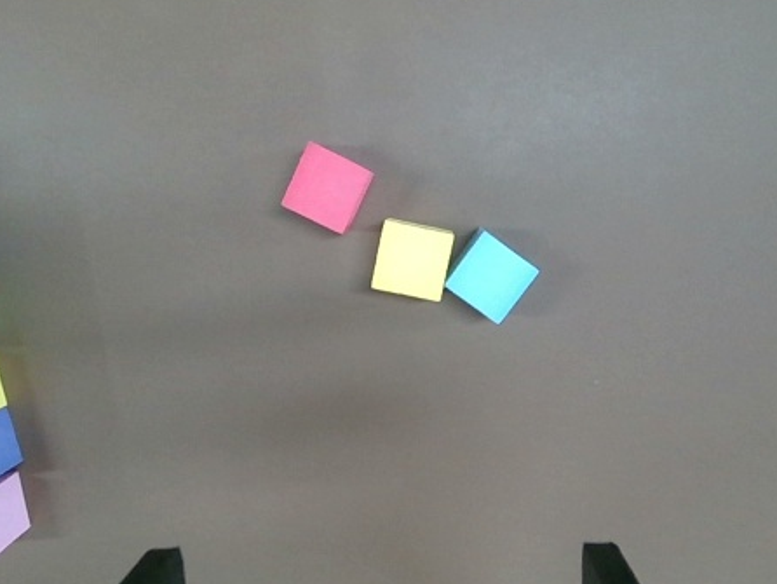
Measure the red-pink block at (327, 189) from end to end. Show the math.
Real span ≈ 6.0 cm
Edges: (295, 173), (359, 205)
Span in the image = √((359 − 295)² + (205 − 173)²) = 72 px
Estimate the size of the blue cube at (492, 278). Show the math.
Real span ≈ 6.3 cm
Edges: (460, 255), (518, 297)
Span in the image = √((518 − 460)² + (297 − 255)²) = 72 px
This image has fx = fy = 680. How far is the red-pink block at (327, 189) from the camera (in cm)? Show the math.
Distance = focal length × real span / span in the image = 680 × 6.0 / 72 = 56.7 cm
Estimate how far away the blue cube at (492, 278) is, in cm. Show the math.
Distance = focal length × real span / span in the image = 680 × 6.3 / 72 = 59.5 cm
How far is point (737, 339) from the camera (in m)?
0.651
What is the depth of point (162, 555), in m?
0.172
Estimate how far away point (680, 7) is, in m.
0.598
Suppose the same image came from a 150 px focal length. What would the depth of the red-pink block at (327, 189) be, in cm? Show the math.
Distance = focal length × real span / span in the image = 150 × 6.0 / 72 = 12.5 cm
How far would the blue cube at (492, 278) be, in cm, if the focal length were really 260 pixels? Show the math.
Distance = focal length × real span / span in the image = 260 × 6.3 / 72 = 22.8 cm
